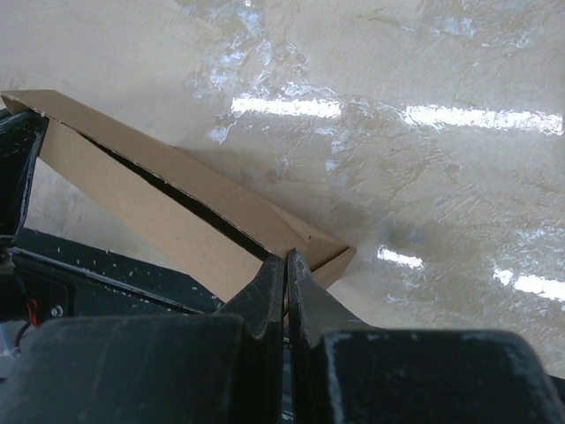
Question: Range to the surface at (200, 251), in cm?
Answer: The camera is 17.5 centimetres from the surface at (200, 251).

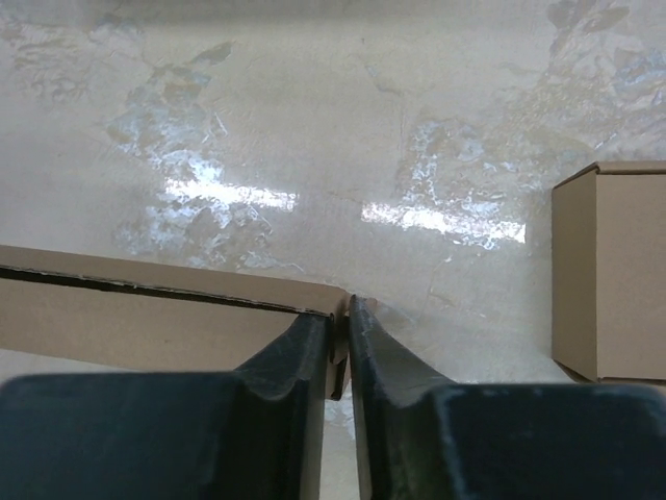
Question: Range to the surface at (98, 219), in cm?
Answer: The camera is 31.1 centimetres from the surface at (98, 219).

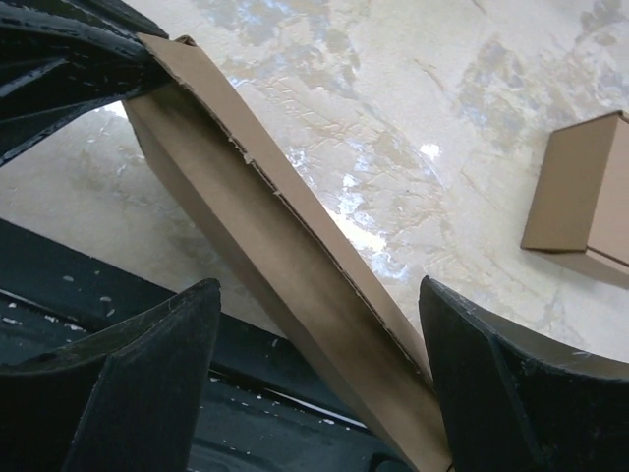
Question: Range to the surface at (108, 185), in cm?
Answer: The camera is 24.0 centimetres from the surface at (108, 185).

